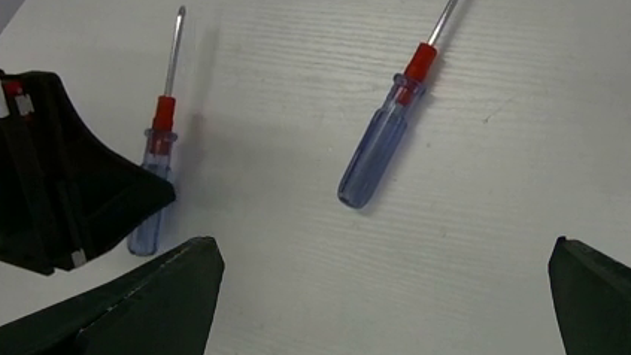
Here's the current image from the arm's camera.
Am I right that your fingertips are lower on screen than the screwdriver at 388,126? Yes
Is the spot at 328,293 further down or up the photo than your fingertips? Down
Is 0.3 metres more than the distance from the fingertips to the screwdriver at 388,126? Yes
